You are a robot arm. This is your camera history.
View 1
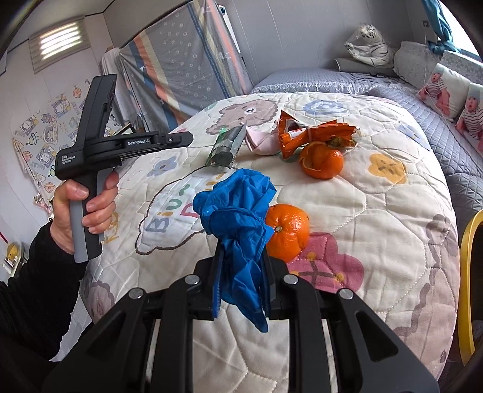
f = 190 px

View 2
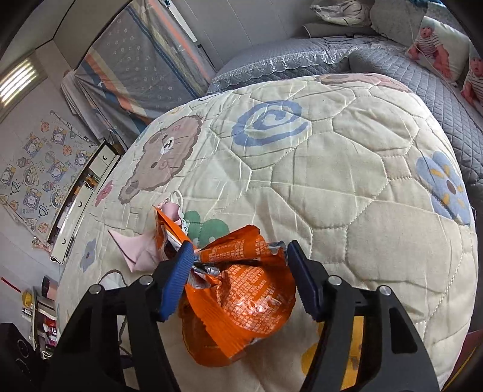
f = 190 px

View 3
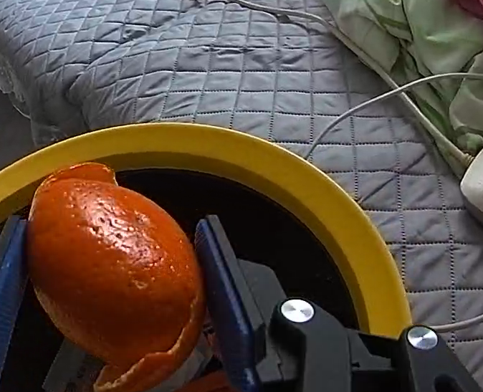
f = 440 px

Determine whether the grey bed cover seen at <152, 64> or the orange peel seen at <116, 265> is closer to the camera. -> orange peel
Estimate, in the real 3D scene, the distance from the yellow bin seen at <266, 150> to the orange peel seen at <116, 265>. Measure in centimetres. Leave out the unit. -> 14.2
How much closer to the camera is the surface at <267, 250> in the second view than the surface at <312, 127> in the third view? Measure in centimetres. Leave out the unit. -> 28.3
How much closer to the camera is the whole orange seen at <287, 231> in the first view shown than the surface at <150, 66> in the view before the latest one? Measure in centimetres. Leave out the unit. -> 118.1
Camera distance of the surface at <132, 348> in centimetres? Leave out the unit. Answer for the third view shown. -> 10.2
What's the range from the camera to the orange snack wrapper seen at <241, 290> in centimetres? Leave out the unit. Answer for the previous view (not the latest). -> 9.0
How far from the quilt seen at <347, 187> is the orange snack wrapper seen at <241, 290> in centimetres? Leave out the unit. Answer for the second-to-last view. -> 11.0
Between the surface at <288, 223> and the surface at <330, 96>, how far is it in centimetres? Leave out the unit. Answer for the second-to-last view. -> 19.4
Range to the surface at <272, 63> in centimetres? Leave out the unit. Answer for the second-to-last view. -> 90.3
